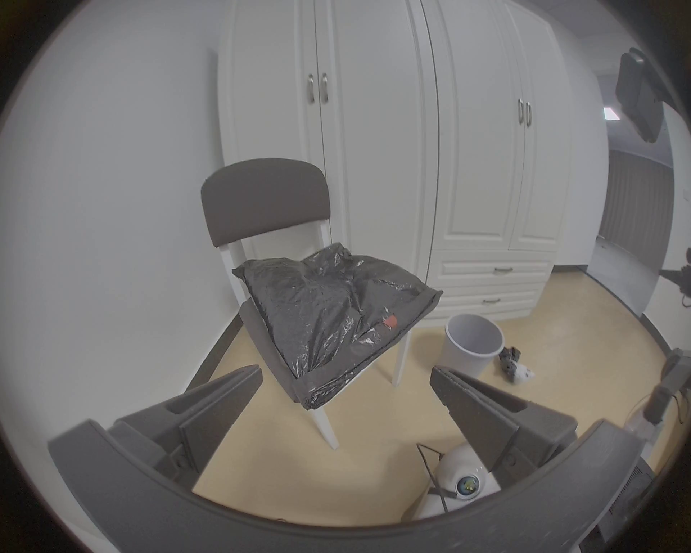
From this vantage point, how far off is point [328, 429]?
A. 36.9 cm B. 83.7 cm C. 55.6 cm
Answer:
A.
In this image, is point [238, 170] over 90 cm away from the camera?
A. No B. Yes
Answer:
A.
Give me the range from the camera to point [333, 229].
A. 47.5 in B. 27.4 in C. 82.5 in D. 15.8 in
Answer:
B.
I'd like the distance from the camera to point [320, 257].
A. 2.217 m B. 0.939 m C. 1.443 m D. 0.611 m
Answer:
D.
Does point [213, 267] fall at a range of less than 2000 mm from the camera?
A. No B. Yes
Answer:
B.
